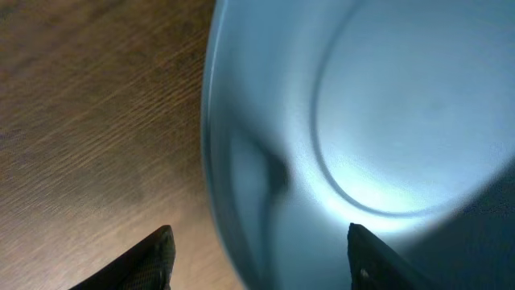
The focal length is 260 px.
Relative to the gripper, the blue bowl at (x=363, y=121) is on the right.
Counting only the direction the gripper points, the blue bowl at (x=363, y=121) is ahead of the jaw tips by 35 mm.
